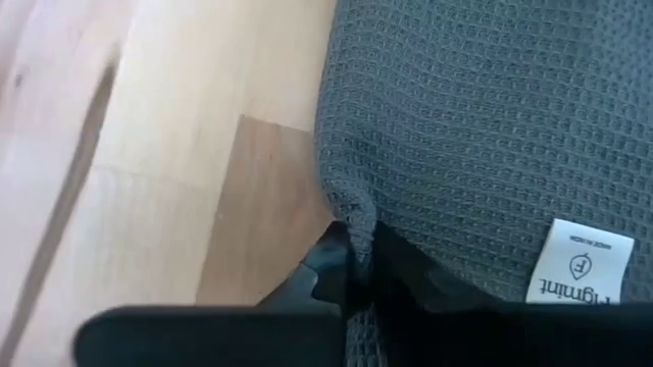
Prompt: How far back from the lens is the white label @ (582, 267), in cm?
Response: The distance from the camera to the white label @ (582, 267) is 11.0 cm.

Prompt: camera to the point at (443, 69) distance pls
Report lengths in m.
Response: The estimated depth of the point at (443, 69) from the camera is 0.116 m.

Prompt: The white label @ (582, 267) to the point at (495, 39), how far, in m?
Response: The distance from the white label @ (582, 267) to the point at (495, 39) is 0.083 m.

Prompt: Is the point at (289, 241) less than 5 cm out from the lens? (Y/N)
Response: N

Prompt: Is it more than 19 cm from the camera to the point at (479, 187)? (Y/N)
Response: N

